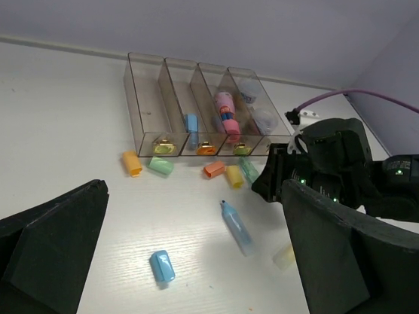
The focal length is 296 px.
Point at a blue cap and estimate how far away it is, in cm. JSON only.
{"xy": [163, 266], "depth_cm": 39.8}
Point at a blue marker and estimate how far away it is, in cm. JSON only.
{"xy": [237, 227], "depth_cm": 48.7}
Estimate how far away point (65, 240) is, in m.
0.11
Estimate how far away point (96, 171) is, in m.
0.47
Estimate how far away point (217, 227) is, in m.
0.48
